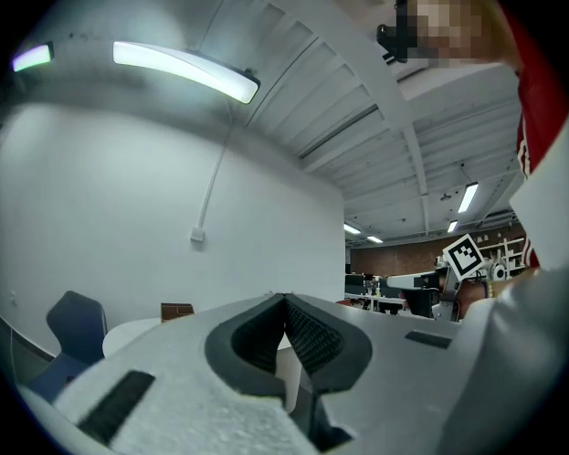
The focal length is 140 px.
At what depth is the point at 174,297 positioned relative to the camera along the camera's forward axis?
0.727 m

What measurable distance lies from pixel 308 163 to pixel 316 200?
20.13 inches

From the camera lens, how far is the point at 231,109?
109.3 centimetres

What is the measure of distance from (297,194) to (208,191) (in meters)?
0.980

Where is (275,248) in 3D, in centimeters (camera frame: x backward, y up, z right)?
(-128.9, -20.4, -8.7)

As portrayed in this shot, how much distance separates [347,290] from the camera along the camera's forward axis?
144.42 inches

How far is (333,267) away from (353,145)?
1530 mm

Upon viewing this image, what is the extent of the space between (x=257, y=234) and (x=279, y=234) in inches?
9.81

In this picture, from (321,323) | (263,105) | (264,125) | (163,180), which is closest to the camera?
(321,323)

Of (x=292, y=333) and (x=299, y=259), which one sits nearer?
(x=292, y=333)

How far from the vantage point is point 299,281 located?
139.6 cm

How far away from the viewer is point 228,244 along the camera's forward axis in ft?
3.393

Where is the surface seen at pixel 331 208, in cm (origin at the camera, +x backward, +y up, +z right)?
(-201.8, 28.5, 70.9)

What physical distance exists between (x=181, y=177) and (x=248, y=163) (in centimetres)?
64.3

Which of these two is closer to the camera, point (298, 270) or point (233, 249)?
point (233, 249)

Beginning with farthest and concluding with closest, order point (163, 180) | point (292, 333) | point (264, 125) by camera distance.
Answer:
point (264, 125) > point (163, 180) > point (292, 333)

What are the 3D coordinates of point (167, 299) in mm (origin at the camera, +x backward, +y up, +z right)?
(-694, -485, -783)

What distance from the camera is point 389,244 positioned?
186.72 inches

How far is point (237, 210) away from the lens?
112.3 cm

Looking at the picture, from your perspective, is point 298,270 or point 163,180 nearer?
point 163,180

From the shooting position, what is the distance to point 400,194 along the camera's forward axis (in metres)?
2.201

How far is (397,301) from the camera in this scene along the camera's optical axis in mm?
2478

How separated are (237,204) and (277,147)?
948 mm
